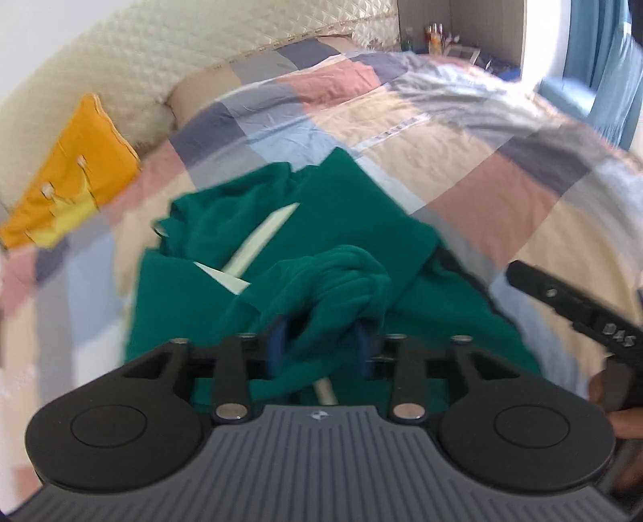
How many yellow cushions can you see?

There is one yellow cushion.

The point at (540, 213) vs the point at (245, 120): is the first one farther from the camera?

No.

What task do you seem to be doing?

You seem to be handling a green garment on the bed, perhaps to fold it or pick it up.

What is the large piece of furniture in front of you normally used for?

It is a bed, normally used for sleeping and resting.

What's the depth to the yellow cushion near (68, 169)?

Approximately 25.4 inches.

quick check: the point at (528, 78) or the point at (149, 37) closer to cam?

The point at (149, 37).

